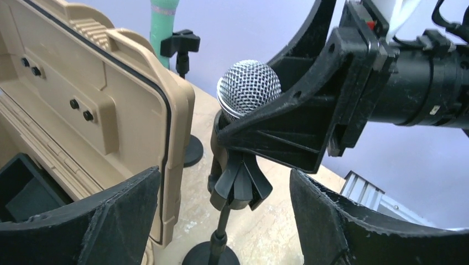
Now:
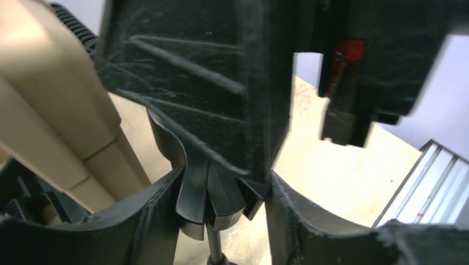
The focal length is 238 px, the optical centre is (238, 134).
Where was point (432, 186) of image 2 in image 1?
hidden
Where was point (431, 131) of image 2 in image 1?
[353, 166]
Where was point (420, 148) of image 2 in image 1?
[344, 177]
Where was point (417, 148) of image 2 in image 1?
[342, 177]
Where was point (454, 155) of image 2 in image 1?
[366, 181]
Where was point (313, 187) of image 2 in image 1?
[272, 209]
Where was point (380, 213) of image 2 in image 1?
hidden
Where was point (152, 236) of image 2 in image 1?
on the gripper
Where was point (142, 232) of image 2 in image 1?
on the gripper
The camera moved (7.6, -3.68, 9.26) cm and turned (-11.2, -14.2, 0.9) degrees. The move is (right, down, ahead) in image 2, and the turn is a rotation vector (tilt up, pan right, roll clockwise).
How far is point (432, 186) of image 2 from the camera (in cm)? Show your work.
Match in image 1: hidden, so can't triangulate
Depth by eye ≈ 43.9 cm
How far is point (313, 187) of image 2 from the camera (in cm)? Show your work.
Match in image 1: (272, 209)
Lens distortion: small
Corrected for the turn = (272, 209) rotated by (11.2, 14.2, -0.9) degrees = (334, 162)
Parallax in y = 162 − 187 = -25 px
Pixels from centre = 162 − 134 = 28 px
Depth = (focal length × move down − pixels from centre × move ahead) / parallax = (238 × (-3.68) − 28 × 9.26) / (-25) = (-875.84 − 259.28) / (-25) = -1135.12 / (-25) = 45.4 cm
